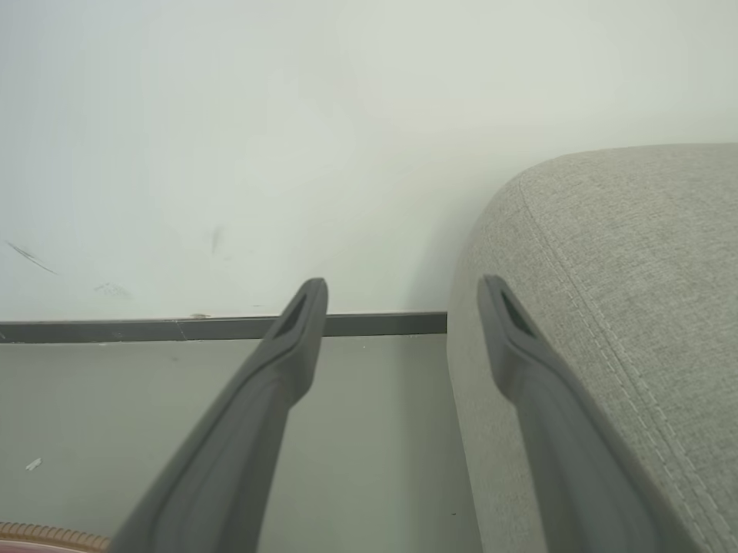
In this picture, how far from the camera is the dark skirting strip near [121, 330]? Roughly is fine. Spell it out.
Twenty-three inches
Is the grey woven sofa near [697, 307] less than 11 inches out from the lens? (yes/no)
Yes
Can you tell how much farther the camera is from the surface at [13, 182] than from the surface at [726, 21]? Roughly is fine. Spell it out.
Five inches
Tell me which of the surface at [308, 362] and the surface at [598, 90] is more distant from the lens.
The surface at [598, 90]
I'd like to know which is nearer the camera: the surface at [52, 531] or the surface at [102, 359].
The surface at [52, 531]
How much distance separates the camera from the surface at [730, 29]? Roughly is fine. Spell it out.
Eleven inches
